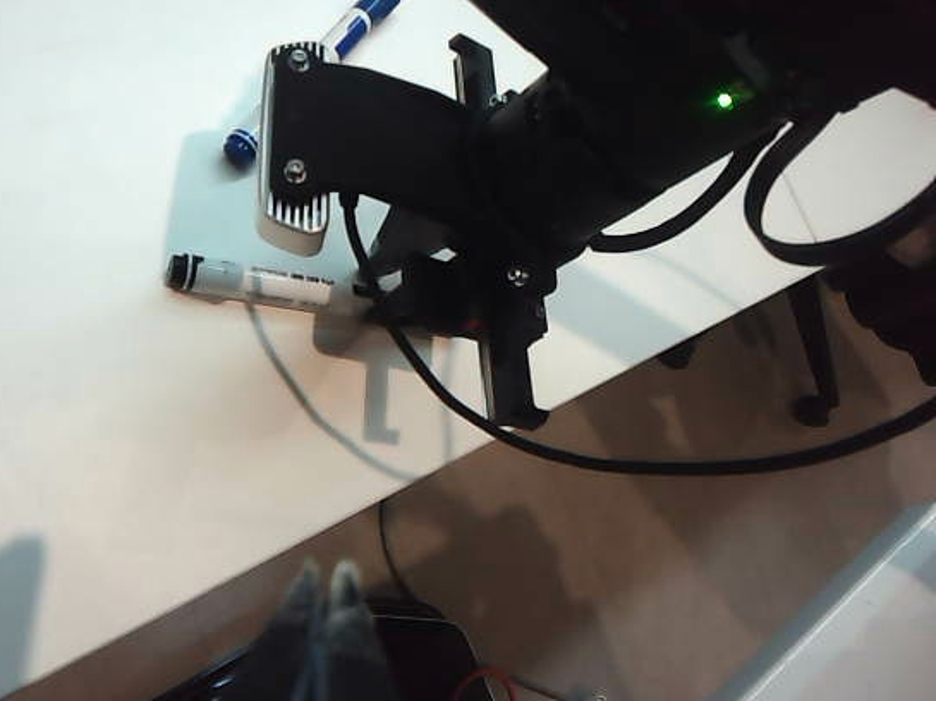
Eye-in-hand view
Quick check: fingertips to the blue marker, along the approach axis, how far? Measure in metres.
Only counting the approach direction, the blue marker is forward of the fingertip plane by 0.374 metres.
